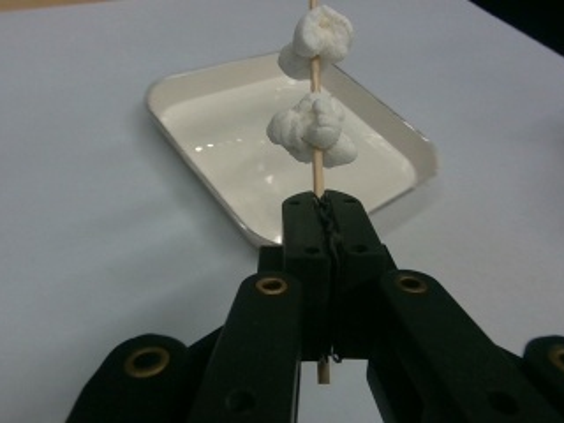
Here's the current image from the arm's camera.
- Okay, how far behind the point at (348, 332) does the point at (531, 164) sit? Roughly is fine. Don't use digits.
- Twenty-two centimetres.
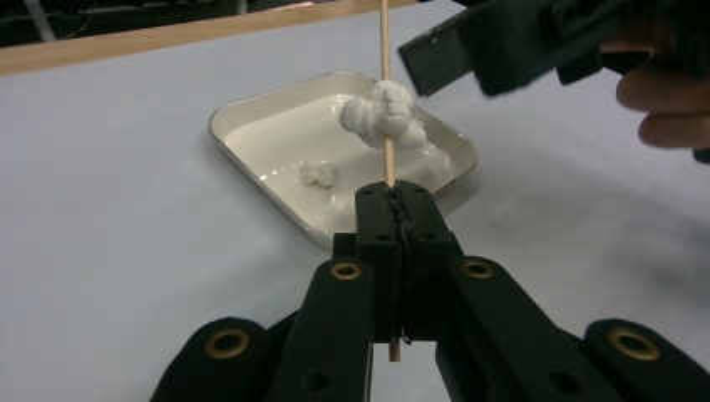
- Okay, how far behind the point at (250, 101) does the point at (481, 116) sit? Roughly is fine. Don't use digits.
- Seven centimetres.
